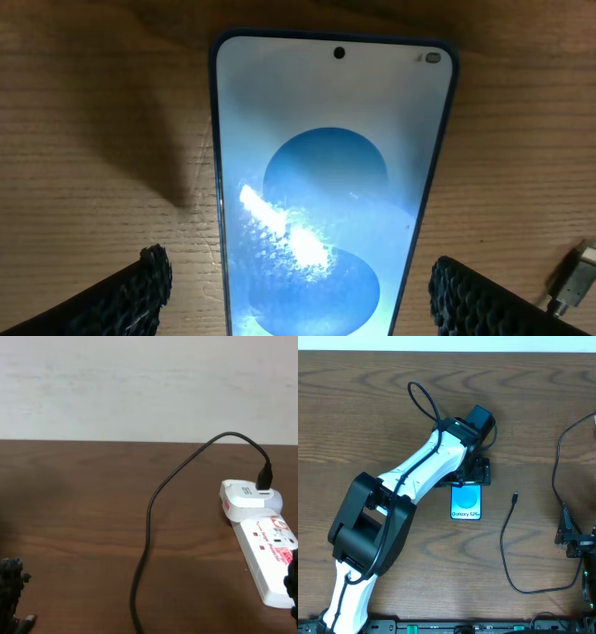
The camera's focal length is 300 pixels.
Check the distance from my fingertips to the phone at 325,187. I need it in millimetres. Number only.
31

